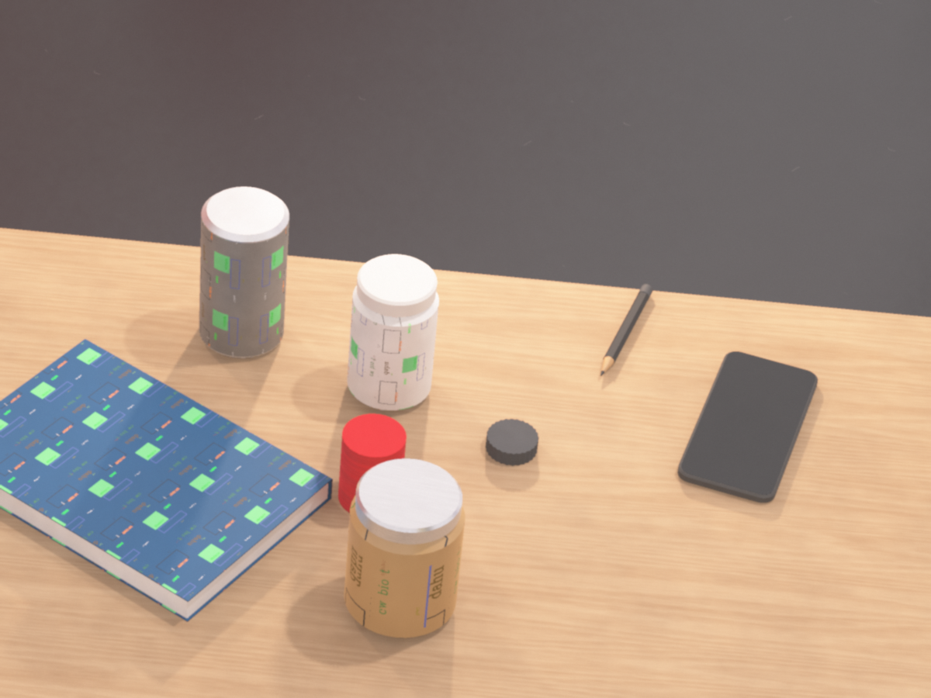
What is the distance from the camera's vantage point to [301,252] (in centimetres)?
370.8

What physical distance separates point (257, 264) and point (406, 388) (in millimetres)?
146

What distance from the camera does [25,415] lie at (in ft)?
6.95

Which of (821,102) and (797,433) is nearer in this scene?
(797,433)

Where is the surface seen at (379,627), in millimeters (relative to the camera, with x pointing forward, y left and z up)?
(1994, 59, -193)

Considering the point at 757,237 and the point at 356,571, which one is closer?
the point at 356,571

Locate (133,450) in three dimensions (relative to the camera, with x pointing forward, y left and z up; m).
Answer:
(2.098, 0.243, -0.074)

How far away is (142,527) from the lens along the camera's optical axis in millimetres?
2039

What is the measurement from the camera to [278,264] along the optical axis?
85.38 inches

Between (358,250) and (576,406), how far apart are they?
1541mm

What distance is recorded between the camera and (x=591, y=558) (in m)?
2.08

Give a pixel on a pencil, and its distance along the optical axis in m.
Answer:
[626,327], 2.266 m

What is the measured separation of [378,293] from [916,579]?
1.458ft

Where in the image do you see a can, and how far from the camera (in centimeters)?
[243,271], 215.6 centimeters

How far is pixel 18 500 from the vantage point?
6.744 ft

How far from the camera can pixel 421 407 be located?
7.184 feet

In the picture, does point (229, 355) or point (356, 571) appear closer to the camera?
point (356, 571)

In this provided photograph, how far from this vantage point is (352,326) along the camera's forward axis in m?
2.15

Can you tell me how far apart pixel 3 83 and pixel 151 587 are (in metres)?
2.04
